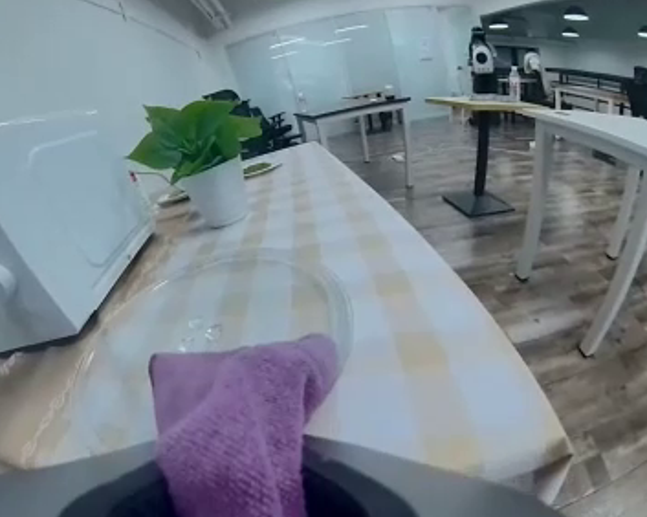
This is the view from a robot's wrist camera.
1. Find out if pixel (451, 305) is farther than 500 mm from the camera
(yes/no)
No
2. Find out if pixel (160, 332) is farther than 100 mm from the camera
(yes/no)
Yes
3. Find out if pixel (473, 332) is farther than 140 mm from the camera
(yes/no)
Yes
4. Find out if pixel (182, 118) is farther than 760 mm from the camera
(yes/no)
No
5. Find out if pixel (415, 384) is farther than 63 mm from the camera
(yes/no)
Yes
